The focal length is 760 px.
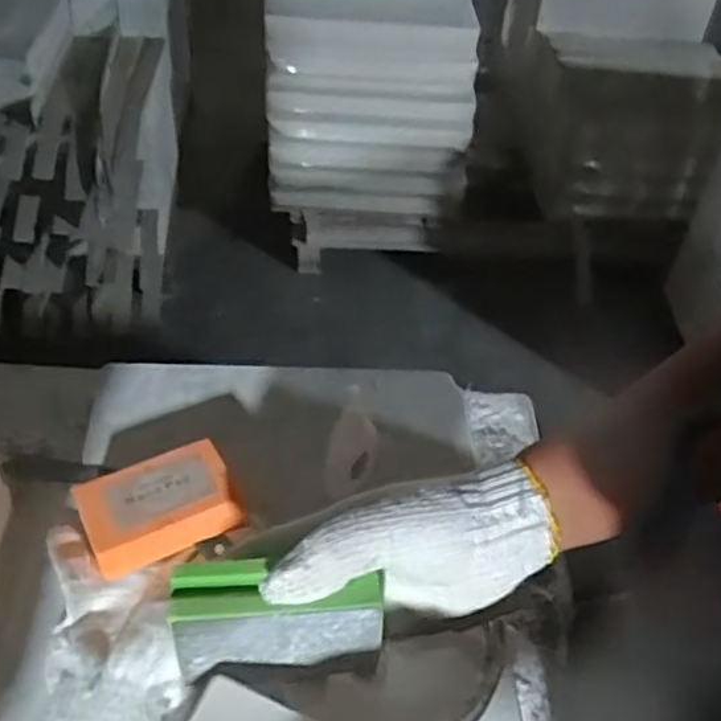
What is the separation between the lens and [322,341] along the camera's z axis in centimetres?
187.2

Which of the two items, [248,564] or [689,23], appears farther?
[689,23]

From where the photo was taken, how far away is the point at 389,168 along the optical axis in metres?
1.75

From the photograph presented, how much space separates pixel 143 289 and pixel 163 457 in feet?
4.28

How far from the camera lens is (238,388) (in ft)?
1.97

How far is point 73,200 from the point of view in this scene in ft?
4.67

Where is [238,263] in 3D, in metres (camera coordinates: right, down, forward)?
(-0.313, -0.249, 1.957)

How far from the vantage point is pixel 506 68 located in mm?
2066

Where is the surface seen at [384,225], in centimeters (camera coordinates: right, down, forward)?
(6.0, -33.9, 190.7)

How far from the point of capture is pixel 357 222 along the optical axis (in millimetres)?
1902

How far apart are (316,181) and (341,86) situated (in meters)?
0.24

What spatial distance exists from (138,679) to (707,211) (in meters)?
1.51

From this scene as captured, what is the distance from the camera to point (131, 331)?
5.730 ft

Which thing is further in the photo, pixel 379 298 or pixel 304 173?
pixel 379 298

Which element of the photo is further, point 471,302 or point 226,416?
point 471,302

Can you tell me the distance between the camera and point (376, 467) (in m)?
0.56

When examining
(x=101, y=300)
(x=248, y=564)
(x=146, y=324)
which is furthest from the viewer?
(x=146, y=324)

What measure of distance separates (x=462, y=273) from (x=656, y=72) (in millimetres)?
652

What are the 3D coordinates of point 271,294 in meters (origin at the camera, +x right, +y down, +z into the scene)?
(-0.230, -0.172, 1.977)

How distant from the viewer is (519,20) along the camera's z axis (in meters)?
2.19

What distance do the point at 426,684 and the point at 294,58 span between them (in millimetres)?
1445

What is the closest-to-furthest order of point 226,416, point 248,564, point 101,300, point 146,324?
point 248,564, point 226,416, point 101,300, point 146,324

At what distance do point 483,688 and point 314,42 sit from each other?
4.713 feet
